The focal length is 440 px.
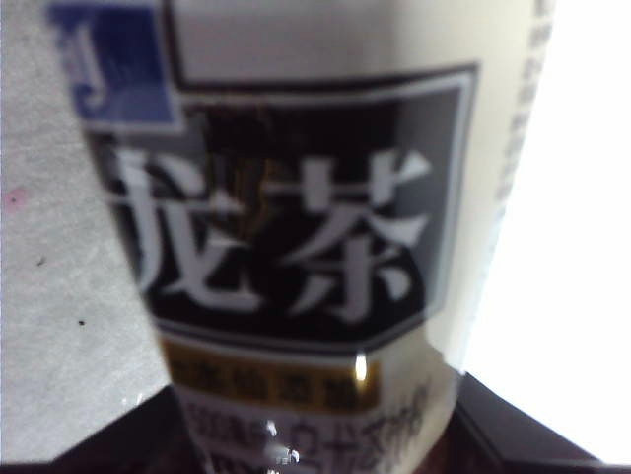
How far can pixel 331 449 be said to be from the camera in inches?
2.40

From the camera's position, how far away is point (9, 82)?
17.5 centimetres

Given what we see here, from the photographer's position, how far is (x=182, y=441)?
0.075 m

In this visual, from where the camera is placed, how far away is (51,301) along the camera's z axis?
0.771ft

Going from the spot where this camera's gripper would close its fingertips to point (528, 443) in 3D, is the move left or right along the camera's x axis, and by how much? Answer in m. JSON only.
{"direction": "right", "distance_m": 0.031}

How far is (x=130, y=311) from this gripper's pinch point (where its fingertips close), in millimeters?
205

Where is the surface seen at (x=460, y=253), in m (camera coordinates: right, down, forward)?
(0.022, 0.003, 0.072)

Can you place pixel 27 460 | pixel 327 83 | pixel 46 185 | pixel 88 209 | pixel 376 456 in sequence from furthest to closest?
pixel 27 460 → pixel 88 209 → pixel 46 185 → pixel 376 456 → pixel 327 83

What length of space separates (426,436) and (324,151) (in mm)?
55

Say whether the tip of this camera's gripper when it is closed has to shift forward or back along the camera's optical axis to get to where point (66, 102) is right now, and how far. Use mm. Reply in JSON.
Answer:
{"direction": "forward", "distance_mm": 73}

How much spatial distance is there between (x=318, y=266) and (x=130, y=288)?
0.842ft

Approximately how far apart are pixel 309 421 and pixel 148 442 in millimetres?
30

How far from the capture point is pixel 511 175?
0.086m

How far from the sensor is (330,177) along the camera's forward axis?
0.047 meters

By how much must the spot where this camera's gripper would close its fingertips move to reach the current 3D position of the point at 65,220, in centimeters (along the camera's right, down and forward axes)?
(-12.9, -3.7, 9.8)

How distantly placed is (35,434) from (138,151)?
0.962 feet

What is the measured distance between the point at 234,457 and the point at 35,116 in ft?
0.603

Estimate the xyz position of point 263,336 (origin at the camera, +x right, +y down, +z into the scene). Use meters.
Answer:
(-0.007, 0.012, 0.055)

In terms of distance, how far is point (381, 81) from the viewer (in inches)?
1.73

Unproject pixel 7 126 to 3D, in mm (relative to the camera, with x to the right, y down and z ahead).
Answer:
(-129, -44, 182)

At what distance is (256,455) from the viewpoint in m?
0.064

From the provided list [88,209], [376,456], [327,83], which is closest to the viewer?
[327,83]

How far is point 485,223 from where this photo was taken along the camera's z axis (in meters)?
0.076

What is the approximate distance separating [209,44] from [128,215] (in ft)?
0.071

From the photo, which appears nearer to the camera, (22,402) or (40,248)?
(40,248)

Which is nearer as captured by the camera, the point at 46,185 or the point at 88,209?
the point at 46,185

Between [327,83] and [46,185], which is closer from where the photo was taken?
[327,83]
